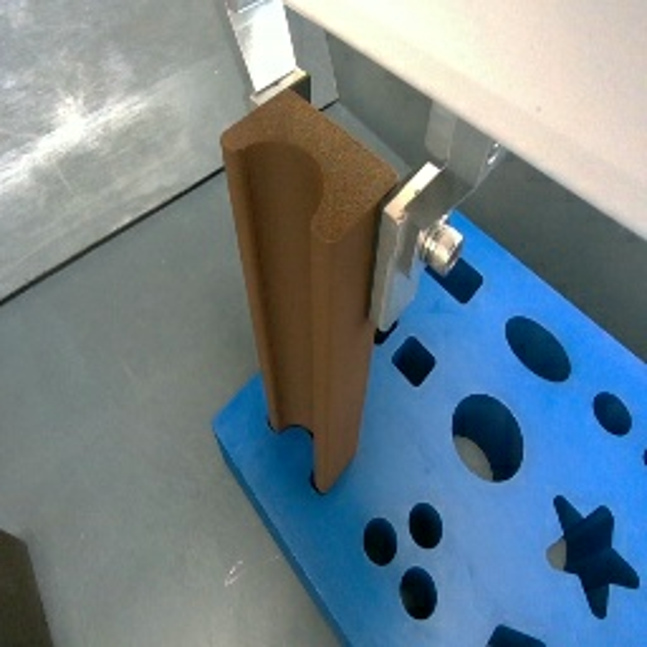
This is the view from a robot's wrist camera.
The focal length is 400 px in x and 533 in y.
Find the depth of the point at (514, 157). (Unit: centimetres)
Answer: 34.3 cm
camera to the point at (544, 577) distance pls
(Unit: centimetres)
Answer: 20.4 cm
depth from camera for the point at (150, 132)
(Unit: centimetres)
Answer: 38.5 cm
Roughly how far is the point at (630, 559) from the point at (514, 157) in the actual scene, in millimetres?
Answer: 244 mm
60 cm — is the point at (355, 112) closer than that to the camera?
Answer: Yes
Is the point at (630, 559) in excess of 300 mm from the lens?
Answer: No
